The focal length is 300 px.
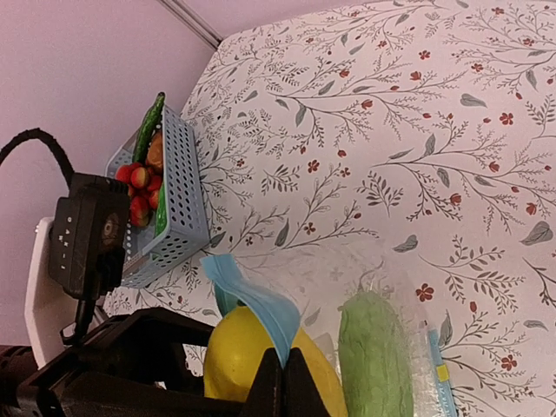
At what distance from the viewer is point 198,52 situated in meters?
0.68

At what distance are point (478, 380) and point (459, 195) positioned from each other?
17.1 cm

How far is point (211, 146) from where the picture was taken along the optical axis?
0.50m

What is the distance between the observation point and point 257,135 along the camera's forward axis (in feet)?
1.45

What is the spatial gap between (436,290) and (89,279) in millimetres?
261

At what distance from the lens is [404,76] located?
328 millimetres

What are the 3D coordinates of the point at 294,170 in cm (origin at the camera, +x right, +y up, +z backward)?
(2.0, 4.6, -37.5)

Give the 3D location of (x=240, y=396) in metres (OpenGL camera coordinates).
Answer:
(-0.015, -0.074, -0.099)

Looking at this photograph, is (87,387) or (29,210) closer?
(87,387)

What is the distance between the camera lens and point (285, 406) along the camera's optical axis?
0.07 m

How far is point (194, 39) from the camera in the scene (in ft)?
2.17

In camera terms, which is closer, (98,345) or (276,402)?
(276,402)

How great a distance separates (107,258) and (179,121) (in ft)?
1.48

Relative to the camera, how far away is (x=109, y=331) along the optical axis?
0.13 metres

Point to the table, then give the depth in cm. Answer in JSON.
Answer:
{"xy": [391, 130], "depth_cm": 31.5}

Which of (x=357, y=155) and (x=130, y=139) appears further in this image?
(x=130, y=139)

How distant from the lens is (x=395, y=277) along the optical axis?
0.26 m

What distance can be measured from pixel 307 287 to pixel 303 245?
0.05 metres
